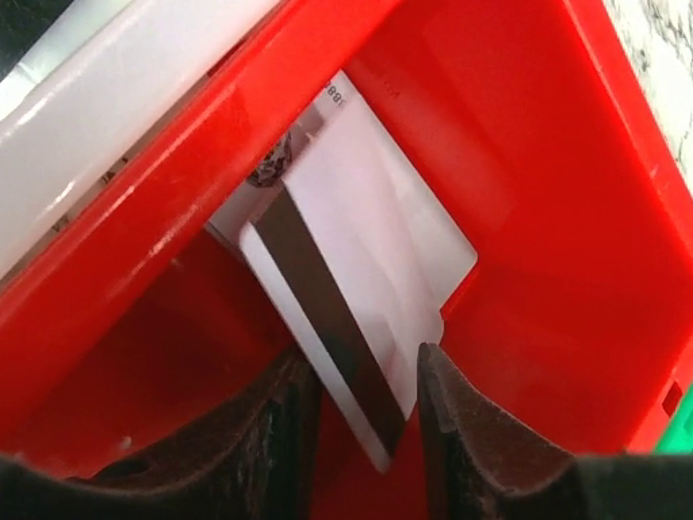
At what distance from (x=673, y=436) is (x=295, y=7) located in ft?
0.40

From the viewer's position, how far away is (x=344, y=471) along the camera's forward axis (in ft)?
0.52

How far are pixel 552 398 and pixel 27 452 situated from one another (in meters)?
0.12

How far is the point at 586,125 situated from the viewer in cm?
11.3

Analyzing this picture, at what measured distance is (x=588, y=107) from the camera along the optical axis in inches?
4.32

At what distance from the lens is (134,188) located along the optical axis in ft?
0.24

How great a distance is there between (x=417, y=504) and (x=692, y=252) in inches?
3.43

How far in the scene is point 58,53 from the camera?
126 mm

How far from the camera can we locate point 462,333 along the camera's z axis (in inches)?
6.79

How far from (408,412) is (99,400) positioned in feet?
0.25

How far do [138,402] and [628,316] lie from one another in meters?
0.12

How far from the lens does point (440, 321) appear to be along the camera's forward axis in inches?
6.97

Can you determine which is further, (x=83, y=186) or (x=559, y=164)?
(x=559, y=164)

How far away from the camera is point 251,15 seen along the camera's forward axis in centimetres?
8.0

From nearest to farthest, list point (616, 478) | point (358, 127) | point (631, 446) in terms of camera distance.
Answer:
point (616, 478) < point (631, 446) < point (358, 127)

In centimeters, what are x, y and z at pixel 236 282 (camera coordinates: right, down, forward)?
(-2.7, 0.6, 15.0)

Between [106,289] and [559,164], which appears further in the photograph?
[559,164]

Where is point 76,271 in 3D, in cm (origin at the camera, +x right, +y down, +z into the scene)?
(-3.2, 0.1, 7.2)

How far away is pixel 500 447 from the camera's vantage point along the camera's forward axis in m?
0.08

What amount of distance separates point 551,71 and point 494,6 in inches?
0.63

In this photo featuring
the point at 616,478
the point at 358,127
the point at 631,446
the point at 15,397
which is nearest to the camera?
the point at 616,478

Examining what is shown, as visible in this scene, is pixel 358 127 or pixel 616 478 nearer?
pixel 616 478

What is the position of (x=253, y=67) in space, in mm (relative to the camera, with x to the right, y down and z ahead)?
(-12, -25, 78)
